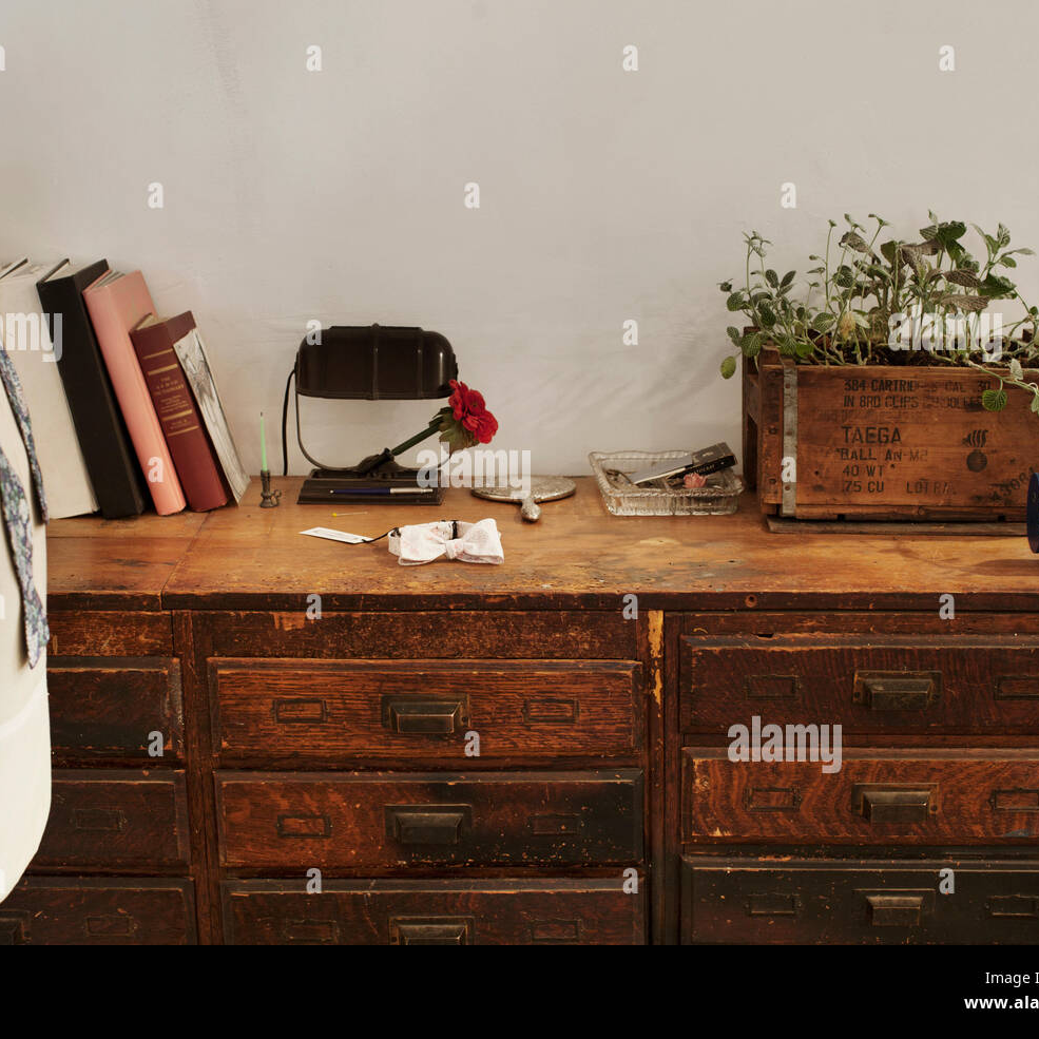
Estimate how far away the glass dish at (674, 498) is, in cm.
212.7
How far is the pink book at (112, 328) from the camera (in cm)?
208.0
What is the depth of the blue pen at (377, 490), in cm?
222.5
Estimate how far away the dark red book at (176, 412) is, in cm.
210.7
